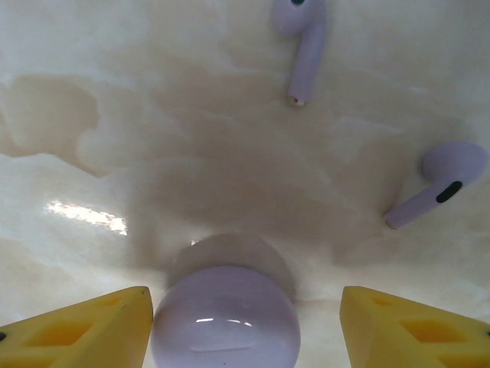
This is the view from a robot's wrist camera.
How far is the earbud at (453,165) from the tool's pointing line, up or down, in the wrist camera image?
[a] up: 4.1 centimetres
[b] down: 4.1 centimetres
[a]
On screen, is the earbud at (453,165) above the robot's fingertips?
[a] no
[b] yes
[b]
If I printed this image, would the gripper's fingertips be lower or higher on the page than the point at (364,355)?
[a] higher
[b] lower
[a]
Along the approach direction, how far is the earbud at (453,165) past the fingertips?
0.9 centimetres.
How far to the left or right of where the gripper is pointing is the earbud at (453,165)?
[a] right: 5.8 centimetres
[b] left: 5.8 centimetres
[a]
